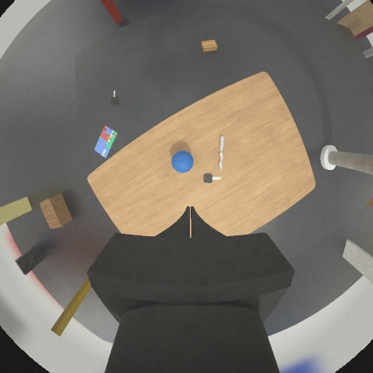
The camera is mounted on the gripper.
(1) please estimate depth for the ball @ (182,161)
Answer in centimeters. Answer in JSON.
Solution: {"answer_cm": 35.6}
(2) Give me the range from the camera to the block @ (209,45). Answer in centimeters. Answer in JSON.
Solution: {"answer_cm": 30.1}
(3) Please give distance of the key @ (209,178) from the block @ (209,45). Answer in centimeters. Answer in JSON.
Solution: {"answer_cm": 39.4}
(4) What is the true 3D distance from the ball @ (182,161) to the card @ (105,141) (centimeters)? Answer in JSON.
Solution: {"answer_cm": 25.7}
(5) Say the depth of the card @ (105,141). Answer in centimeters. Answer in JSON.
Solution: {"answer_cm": 40.9}
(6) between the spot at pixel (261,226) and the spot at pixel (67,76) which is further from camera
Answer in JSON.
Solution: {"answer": "spot at pixel (67,76)"}
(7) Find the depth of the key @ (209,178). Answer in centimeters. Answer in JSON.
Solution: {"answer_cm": 41.7}
